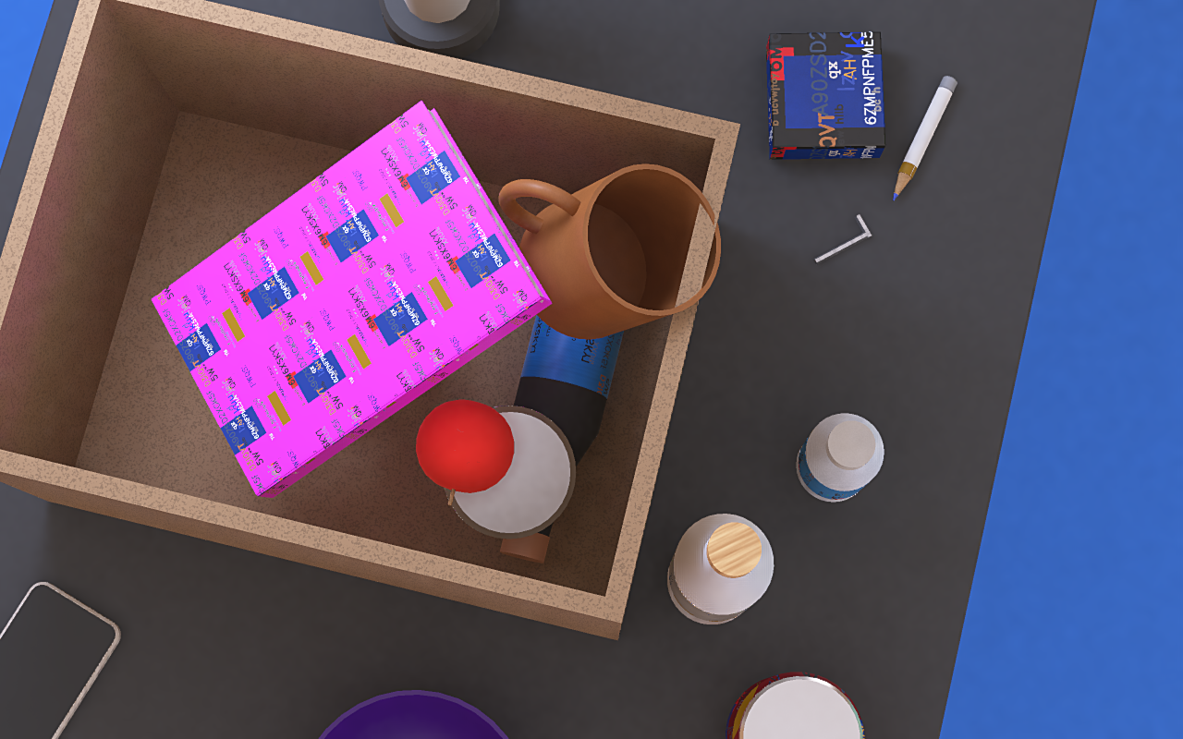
How broad is the box at pixel (825, 95)? [metres]
0.08
